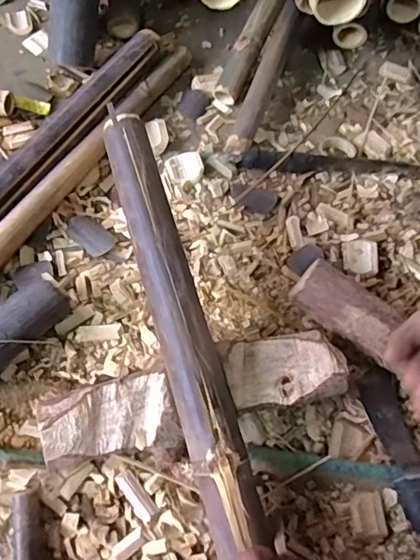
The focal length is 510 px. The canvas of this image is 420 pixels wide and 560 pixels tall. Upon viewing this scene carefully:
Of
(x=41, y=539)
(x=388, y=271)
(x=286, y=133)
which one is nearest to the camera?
(x=41, y=539)

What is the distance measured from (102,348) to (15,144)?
335 millimetres

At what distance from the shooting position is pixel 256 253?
0.684 meters

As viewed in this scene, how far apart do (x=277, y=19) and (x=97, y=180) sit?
390 millimetres

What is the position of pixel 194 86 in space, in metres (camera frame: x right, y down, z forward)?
(-0.026, -0.314, 0.799)

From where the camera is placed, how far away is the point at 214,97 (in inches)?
31.10

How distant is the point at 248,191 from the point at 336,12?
10.28 inches

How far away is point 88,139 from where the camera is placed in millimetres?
693

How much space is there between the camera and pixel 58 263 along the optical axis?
63.8 cm

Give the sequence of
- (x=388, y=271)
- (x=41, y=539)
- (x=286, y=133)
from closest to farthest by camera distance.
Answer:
(x=41, y=539) < (x=388, y=271) < (x=286, y=133)

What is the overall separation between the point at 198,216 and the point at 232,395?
26.1 centimetres

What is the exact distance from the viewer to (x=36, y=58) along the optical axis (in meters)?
0.792

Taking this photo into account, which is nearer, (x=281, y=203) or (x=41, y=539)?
(x=41, y=539)

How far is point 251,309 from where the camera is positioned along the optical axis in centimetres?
65.5

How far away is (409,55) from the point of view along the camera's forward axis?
2.839ft

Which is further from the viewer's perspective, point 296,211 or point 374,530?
point 296,211

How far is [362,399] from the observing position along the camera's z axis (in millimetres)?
619

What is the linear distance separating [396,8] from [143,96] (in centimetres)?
41.0

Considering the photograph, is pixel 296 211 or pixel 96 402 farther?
pixel 296 211

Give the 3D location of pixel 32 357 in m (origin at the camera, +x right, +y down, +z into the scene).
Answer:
(-0.211, 0.090, 0.601)

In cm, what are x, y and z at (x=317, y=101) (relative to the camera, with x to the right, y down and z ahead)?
(17.2, -28.7, 80.9)

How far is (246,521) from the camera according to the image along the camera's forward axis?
480 millimetres

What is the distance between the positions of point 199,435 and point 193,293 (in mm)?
141
